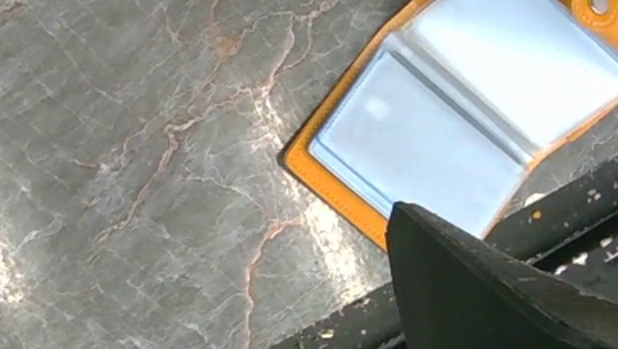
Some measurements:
Give me the depth of point column 133, row 176. Measure in cm.
30.4
Find the depth of point column 20, row 164. Measure in cm.
28.8
distance from camera to point column 343, row 156 (cm)?
32.4
At what distance from the camera does point column 172, row 191 appear (cm)?
31.0
Estimate the true distance between point column 343, row 156 and point column 101, row 44. Measure in cm.
12.1
Range to point column 53, row 103 (cm)?
29.1
